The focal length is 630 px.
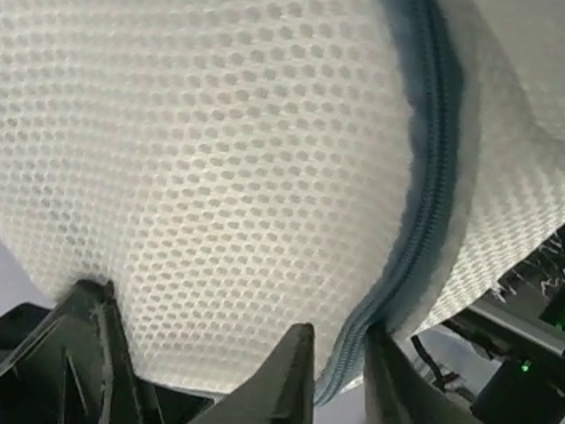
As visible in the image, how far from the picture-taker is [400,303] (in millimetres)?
140

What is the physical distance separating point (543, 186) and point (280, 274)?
6.6 cm

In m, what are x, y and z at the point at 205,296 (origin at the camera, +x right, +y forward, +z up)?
(-0.020, 0.170, -0.023)

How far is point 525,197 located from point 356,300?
0.152 feet

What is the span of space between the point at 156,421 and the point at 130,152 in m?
0.114

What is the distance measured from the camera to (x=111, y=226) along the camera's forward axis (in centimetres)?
17.4

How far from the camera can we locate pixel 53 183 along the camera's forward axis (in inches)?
6.93

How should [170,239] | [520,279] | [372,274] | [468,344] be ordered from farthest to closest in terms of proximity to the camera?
[468,344] > [520,279] > [170,239] > [372,274]

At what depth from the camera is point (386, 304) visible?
0.464 feet

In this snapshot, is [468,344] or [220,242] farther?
[468,344]

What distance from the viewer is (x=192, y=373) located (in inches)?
7.43

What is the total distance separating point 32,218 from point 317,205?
0.092m

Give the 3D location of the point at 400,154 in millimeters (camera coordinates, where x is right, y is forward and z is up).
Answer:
(24, 128, 12)

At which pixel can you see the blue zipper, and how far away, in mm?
(428, 88), 121 mm

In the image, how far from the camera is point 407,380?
10.2 centimetres

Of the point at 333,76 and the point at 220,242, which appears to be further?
the point at 220,242

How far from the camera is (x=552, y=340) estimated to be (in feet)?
1.416

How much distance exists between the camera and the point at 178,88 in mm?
142
